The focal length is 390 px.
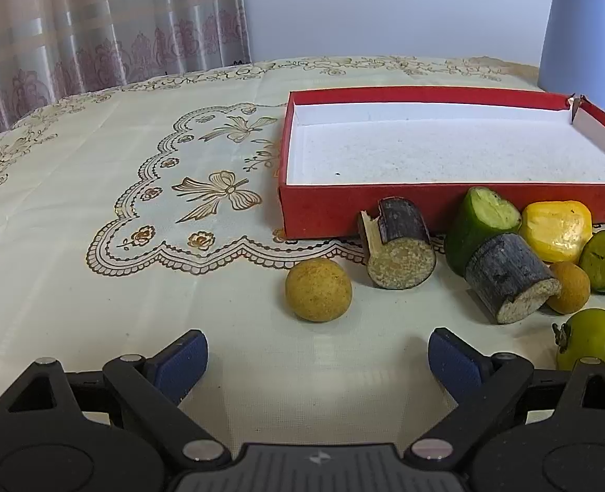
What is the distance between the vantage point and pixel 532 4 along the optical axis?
2.784 ft

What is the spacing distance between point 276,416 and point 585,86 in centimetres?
55.6

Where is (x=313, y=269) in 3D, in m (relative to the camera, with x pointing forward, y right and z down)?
(0.169, 0.005, 0.010)

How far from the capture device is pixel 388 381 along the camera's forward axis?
5.86 inches

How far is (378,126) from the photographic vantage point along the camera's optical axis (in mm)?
342

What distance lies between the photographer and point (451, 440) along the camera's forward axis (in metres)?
0.06

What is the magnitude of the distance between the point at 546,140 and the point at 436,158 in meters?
0.13

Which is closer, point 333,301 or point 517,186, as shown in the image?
point 333,301

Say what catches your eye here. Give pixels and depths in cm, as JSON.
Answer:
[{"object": "cream embroidered cloth", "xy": [87, 208], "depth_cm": 27.6}, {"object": "shallow red box", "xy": [461, 147], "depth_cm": 30.3}, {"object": "blue electric kettle", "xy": [593, 30], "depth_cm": 35.5}, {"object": "round tan fruit", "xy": [318, 290], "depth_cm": 16.3}]

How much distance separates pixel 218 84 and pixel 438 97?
1.006 ft

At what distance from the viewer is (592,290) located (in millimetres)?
170

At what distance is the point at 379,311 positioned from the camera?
0.18 metres

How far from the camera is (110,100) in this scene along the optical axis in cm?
51.7

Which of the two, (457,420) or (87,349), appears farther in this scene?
(87,349)

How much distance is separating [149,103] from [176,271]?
0.36 metres

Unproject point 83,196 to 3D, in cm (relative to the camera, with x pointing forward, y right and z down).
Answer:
(29.3, -18.7, -4.1)

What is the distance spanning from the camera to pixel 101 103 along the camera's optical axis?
50.8 centimetres

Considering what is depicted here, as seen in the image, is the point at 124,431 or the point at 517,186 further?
the point at 517,186
